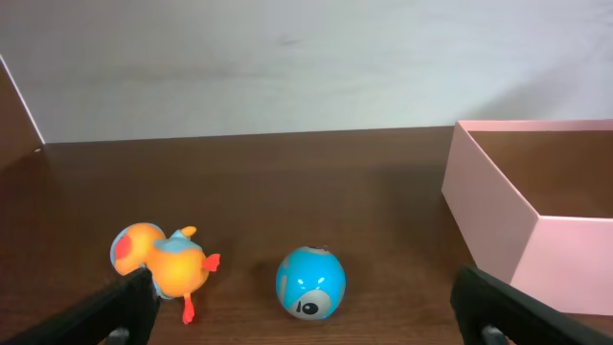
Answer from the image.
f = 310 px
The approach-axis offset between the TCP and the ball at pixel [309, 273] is 0.114 m.
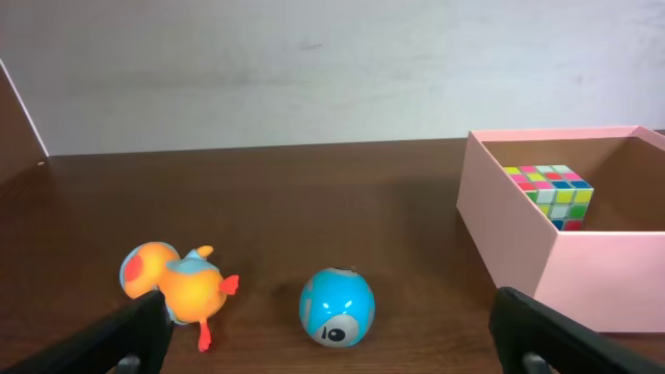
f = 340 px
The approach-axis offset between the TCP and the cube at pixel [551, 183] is 0.252 m.
